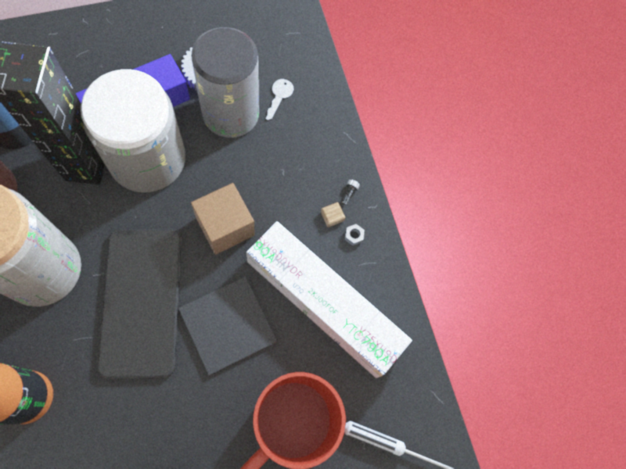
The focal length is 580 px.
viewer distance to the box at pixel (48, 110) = 49.7 cm.
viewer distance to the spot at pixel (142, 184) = 62.9 cm.
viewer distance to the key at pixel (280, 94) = 70.3 cm.
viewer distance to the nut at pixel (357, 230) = 65.5 cm.
